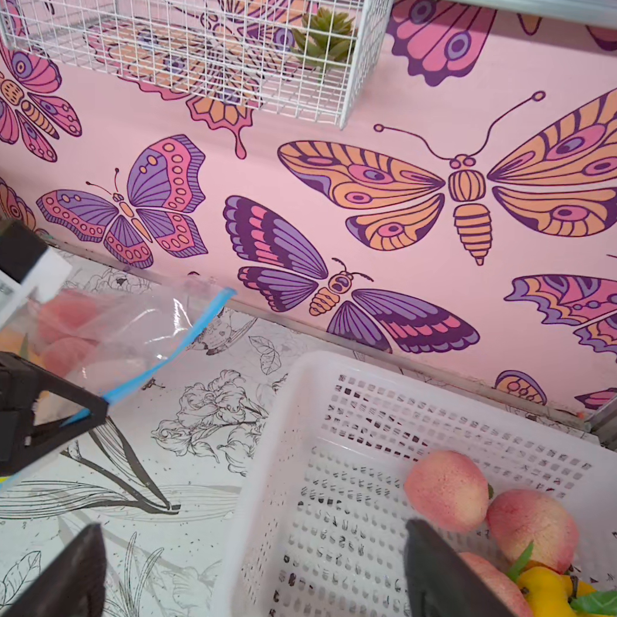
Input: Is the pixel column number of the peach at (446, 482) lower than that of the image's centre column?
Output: no
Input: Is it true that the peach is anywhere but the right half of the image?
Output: no
